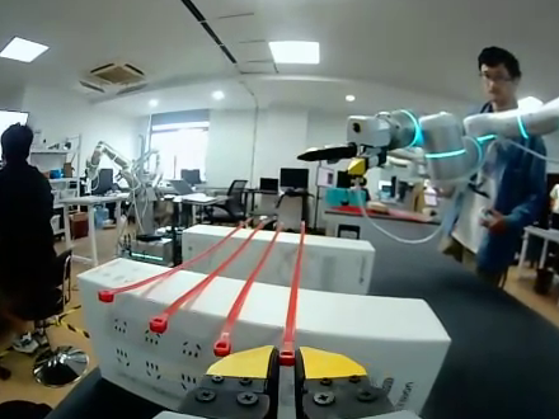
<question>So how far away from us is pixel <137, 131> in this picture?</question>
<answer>565 centimeters</answer>
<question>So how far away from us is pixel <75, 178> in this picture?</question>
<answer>363 centimeters</answer>
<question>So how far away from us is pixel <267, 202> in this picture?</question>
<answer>523 centimeters</answer>
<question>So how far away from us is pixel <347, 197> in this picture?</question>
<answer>205 centimeters</answer>
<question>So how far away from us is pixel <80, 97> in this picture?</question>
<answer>367 centimeters</answer>
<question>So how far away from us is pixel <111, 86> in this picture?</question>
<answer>361 centimeters</answer>
